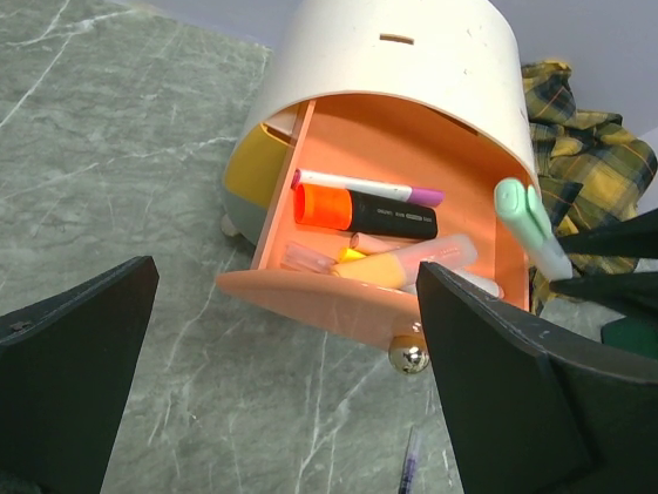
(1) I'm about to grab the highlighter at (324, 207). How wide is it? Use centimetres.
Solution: Approximately 2.4 cm.
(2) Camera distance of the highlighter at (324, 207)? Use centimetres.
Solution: 27.6 cm.
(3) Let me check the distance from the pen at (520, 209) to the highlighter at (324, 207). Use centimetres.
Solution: roughly 10.8 cm
